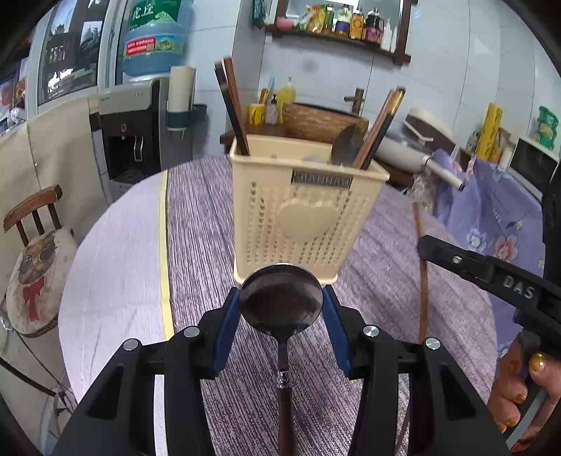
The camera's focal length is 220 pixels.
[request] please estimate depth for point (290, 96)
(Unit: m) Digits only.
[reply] 0.955
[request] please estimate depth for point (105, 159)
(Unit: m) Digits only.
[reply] 0.646
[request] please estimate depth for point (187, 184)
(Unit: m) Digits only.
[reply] 0.413
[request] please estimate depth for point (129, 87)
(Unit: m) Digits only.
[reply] 0.452
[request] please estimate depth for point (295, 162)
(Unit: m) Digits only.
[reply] 0.156
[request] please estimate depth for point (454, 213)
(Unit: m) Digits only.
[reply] 0.637
